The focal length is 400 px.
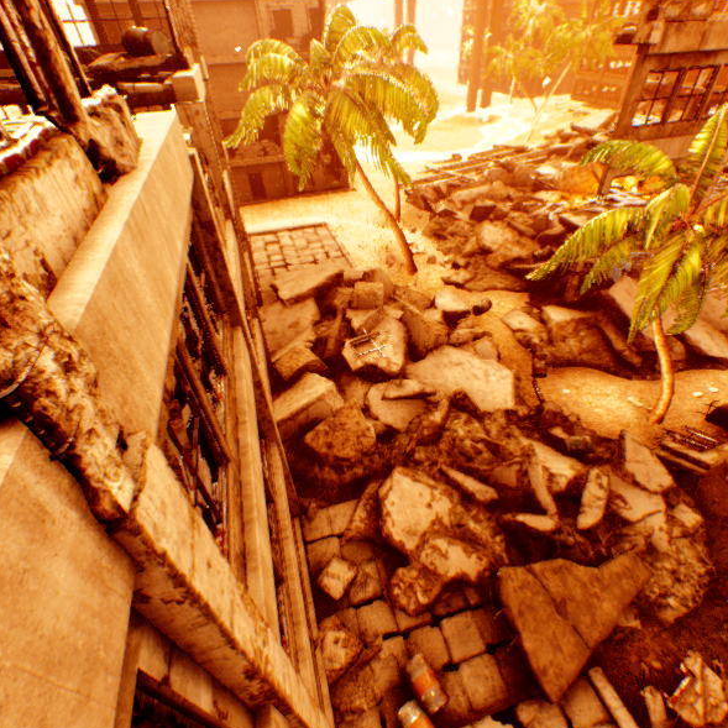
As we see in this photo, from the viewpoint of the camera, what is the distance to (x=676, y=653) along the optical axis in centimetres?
845

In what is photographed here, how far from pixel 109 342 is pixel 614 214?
34.6ft

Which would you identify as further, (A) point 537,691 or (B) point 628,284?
(B) point 628,284

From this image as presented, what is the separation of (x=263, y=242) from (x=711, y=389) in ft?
76.0

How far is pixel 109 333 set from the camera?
155cm

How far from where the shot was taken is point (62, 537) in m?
1.03

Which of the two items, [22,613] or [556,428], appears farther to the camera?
[556,428]

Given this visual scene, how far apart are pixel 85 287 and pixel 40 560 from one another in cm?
97

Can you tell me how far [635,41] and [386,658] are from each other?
17.2m

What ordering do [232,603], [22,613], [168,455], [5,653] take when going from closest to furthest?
[5,653] → [22,613] → [232,603] → [168,455]

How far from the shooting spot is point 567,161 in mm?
29640

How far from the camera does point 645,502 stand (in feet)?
34.9

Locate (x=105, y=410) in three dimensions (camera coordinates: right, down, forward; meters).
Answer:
(-0.86, 0.16, 1.35)

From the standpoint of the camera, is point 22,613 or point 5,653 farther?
point 22,613

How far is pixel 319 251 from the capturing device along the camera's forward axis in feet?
77.1

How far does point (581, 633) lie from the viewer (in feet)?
26.2

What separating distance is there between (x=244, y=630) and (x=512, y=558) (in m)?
7.99

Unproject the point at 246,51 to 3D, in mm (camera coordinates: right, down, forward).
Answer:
(-7784, -20807, 26255)

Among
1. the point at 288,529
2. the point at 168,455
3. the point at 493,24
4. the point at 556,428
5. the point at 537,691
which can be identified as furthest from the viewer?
the point at 493,24

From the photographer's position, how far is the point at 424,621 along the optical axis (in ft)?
29.0

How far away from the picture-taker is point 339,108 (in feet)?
50.8

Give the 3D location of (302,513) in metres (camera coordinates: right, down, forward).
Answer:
(-1.69, 4.10, 10.95)

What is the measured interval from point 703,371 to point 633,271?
4.87 metres
